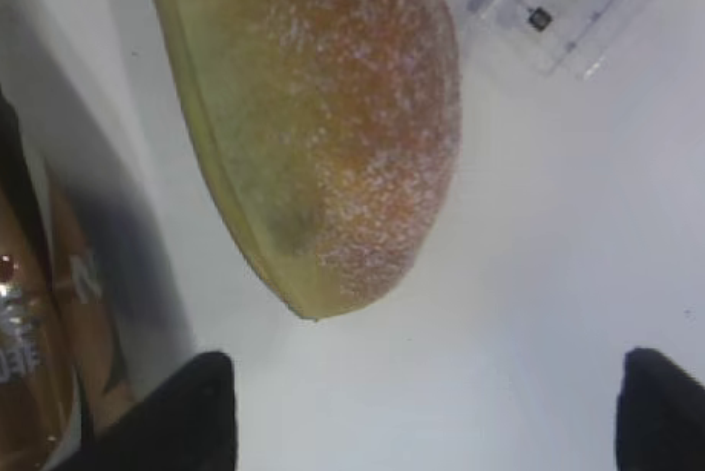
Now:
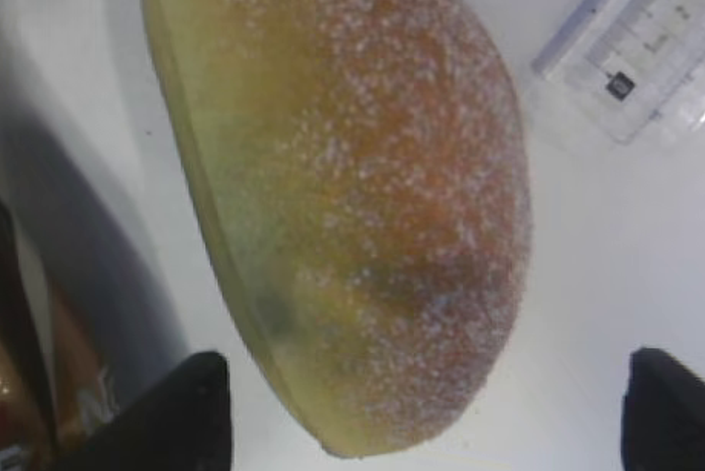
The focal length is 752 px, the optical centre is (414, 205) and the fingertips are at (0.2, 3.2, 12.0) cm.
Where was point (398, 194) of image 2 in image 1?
[347, 64]
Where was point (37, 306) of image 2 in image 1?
[38, 183]
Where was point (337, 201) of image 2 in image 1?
[299, 71]
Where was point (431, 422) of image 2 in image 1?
[375, 274]
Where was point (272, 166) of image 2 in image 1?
[246, 45]
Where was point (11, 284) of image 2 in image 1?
[16, 161]
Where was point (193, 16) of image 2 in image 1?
out of view
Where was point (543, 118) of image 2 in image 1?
[477, 50]
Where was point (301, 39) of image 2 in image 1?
out of view
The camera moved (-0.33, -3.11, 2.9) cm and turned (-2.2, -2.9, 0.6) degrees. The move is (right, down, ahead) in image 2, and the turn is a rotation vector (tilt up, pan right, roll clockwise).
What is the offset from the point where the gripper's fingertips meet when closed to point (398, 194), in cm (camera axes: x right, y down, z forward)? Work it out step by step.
Same point in image 1: (347, 64)
Lens distortion: small
Corrected for the turn = (347, 64) rotated by (2.2, 2.9, -0.6) degrees = (383, 35)
Shift in y = 35 - 194 = -159 px
Pixels from centre = 35 - 205 = -170 px
Depth = (focal length * move down - pixels from centre * move ahead) / shift = (752 * (-3.11) - (-170) * 2.9) / (-159) = (-2338.72 - (-493)) / (-159) = -1845.72 / (-159) = 11.6 cm
Right of the camera = (x - centre x) * depth / focal length = (398 - 414) * 11.6 / 752 = -0.2 cm
Down from the camera = (y - centre y) * depth / focal length = (194 - 205) * 11.6 / 752 = -0.2 cm
From the fingertips = (right, down, depth) - fingertips = (-0.2, -0.2, 11.6) - (0.2, 3.2, 12.0) = (-0.4, -3.4, -0.4) cm
Would closing now pinch that exact spot? no
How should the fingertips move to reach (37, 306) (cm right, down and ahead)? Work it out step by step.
Same point in image 1: (38, 183)
Lens distortion: small
Corrected for the turn = (38, 183) rotated by (2.2, 2.9, -0.6) degrees = (83, 159)
Shift in y = 159 - 306 = -147 px
Pixels from centre = 159 - 205 = -46 px
Depth = (focal length * move down - pixels from centre * move ahead) / shift = (752 * (-3.11) - (-46) * 2.9) / (-147) = (-2338.72 - (-133.4)) / (-147) = -2205.32 / (-147) = 15.0 cm
Right of the camera = (x - centre x) * depth / focal length = (37 - 414) * 15.0 / 752 = -7.5 cm
Down from the camera = (y - centre y) * depth / focal length = (306 - 205) * 15.0 / 752 = 2.0 cm
From the fingertips = (right, down, depth) - fingertips = (-7.5, 2.0, 15.0) - (0.2, 3.2, 12.0) = (-7.7, -1.2, 3.0) cm
Would closing now pinch that exact spot? no
